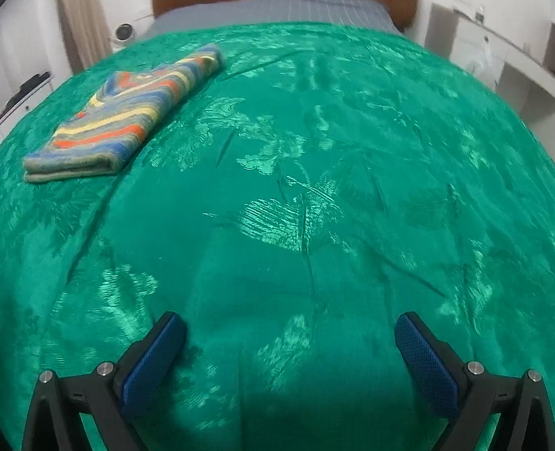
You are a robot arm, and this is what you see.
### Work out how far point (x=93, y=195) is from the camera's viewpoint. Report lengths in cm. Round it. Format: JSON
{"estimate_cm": 15}

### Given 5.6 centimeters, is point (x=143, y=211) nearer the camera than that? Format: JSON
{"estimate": false}

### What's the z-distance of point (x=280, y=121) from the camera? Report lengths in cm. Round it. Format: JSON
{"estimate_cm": 19}

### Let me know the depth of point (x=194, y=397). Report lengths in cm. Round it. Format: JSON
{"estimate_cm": 8}

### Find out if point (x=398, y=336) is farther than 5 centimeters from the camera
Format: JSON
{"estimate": true}

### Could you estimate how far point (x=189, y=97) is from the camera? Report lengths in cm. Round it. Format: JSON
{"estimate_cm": 23}

